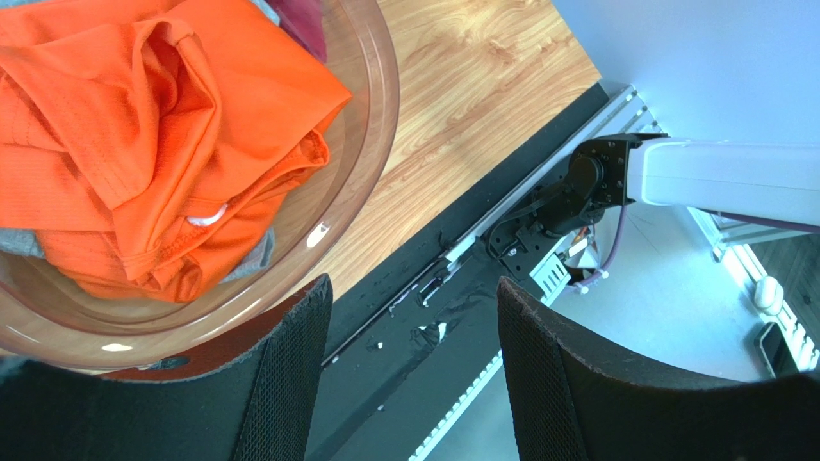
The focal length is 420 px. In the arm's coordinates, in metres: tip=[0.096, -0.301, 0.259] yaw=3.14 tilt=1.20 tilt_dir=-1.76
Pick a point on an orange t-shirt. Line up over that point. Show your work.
Orange t-shirt: pixel (172, 106)
Spot straight below the gripper: (294, 327)
Error right in the picture ≈ -0.105 m
Error up in the picture ≈ 0.127 m
Picture right, in the arm's axes = (cos(yaw), sin(yaw)) = (cos(3.14), sin(3.14)) = (-1.000, 0.002)
Picture up, in the arm's axes = (-sin(yaw), cos(yaw)) = (-0.002, -1.000)
Move = error right × picture right + error up × picture up = -0.105 × (-1.000, 0.002) + 0.127 × (-0.002, -1.000) = (0.105, -0.127) m
Goal = tip + move = (0.096, -0.301) + (0.105, -0.127) = (0.201, -0.428) m
Length of the move = √(0.105² + (-0.127)²) = 0.165 m
Already lined up (within 0.02 m)? 0.165 ≥ 0.02, so no
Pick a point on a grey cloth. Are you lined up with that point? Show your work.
Grey cloth: pixel (18, 241)
Spot straight below the gripper: (294, 327)
Error right in the picture ≈ -0.179 m
Error up in the picture ≈ 0.042 m
Picture right, in the arm's axes = (cos(yaw), sin(yaw)) = (cos(3.14), sin(3.14)) = (-1.000, 0.002)
Picture up, in the arm's axes = (-sin(yaw), cos(yaw)) = (-0.002, -1.000)
Move = error right × picture right + error up × picture up = -0.179 × (-1.000, 0.002) + 0.042 × (-0.002, -1.000) = (0.179, -0.042) m
Goal = tip + move = (0.096, -0.301) + (0.179, -0.042) = (0.275, -0.343) m
Length of the move = √(0.179² + (-0.042)²) = 0.184 m
Lined up (within 0.02 m)? 0.184 ≥ 0.02, so no
